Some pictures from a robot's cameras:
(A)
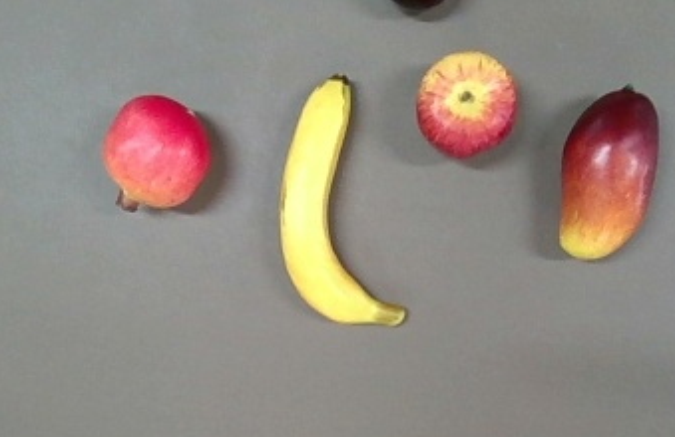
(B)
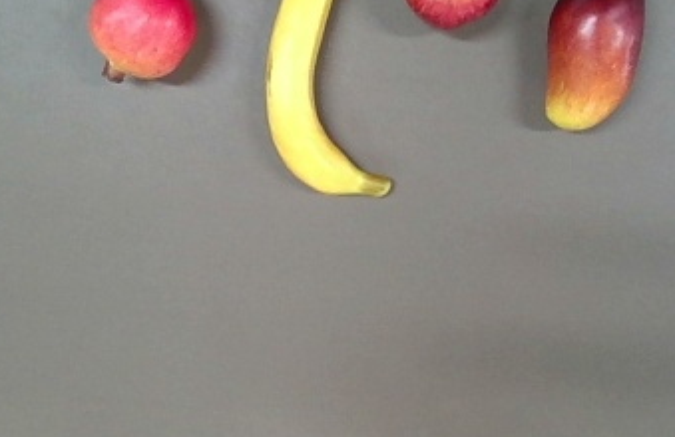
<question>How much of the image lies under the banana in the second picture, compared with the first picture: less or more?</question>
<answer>more</answer>
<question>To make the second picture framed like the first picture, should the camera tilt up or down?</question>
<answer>up</answer>
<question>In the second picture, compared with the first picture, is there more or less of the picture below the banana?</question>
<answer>more</answer>
